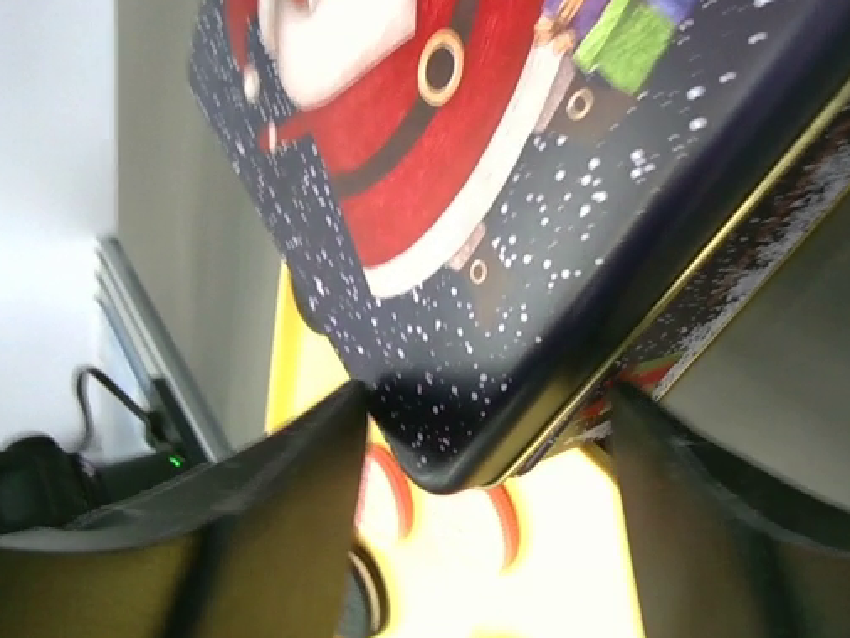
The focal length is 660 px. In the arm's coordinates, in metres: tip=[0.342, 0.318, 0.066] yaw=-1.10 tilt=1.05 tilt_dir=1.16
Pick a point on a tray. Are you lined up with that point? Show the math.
Tray: pixel (548, 570)
Where the gripper would land if it went straight down: (489, 395)
Error right in the image ≈ -0.030 m, ignoring height (the point only appears right of the landing spot because of the viewpoint)
Error up in the image ≈ -0.076 m
Image right, in the arm's axes = (cos(yaw), sin(yaw)) = (cos(-1.10), sin(-1.10)) = (0.454, -0.891)
Image up, in the arm's axes = (-sin(yaw), cos(yaw)) = (0.891, 0.454)
Move = error right × image right + error up × image up = -0.030 × (0.454, -0.891) + (-0.076) × (0.891, 0.454) = (-0.081, -0.008) m
New position = tip + move = (0.342, 0.318) + (-0.081, -0.008) = (0.261, 0.310) m
Length of the move = √((-0.081)² + (-0.008)²) = 0.081 m
Lined up (within 0.02 m)? 0.081 ≥ 0.02, so no
